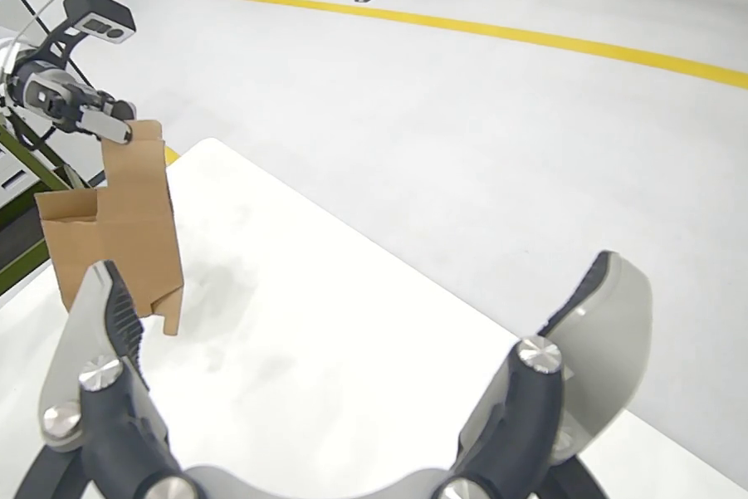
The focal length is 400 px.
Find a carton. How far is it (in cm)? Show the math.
Location: (125, 229)
Opposite edges: (46, 242), (175, 225)
Size in the image = sqrt((175 - 46)**2 + (242 - 225)**2) = 130 px
True size ~ 13.6 cm
Depth = focal length * true size / size in the image = 400 * 13.6 / 130 = 41.8 cm
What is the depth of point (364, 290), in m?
0.517
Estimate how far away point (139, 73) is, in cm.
275.3
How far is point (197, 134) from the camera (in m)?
2.056
